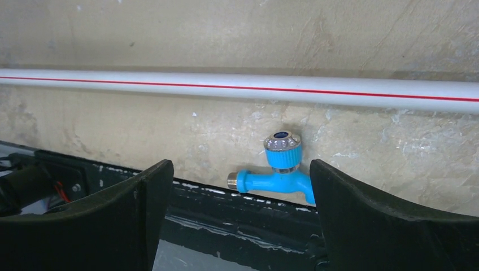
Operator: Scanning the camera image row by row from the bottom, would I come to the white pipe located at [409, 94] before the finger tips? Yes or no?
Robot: No.
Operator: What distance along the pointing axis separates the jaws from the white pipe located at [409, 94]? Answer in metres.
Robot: Close to 0.075 m.
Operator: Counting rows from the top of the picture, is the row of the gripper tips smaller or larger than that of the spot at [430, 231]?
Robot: The row number is smaller for the gripper tips.
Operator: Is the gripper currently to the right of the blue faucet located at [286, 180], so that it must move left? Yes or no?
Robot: no
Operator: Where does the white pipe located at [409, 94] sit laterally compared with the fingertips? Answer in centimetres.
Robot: Just about 14.1 cm right.
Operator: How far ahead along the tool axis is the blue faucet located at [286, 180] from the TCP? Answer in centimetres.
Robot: 4.8 cm ahead.
